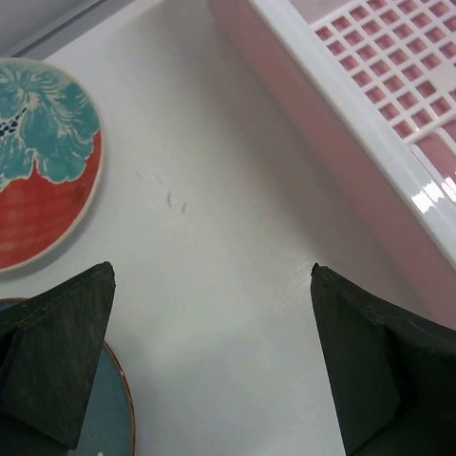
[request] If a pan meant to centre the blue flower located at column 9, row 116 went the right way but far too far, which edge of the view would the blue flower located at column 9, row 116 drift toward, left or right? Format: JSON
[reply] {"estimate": "right"}
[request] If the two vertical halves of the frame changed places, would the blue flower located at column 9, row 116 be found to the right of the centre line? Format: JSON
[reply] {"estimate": "yes"}
